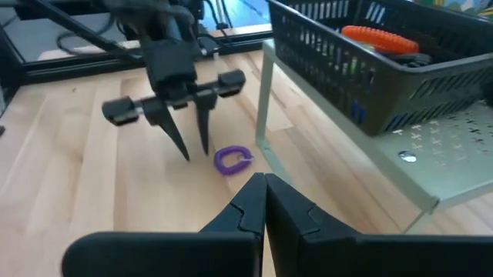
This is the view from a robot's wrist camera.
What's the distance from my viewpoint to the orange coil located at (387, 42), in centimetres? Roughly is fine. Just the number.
19
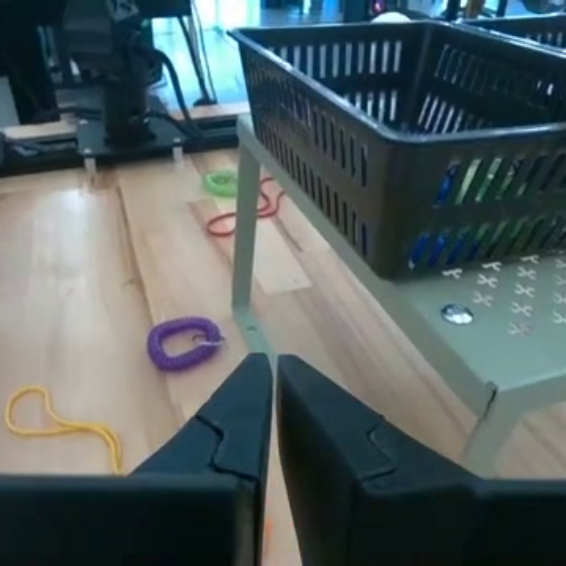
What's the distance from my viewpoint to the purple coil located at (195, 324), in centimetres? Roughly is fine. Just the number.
38
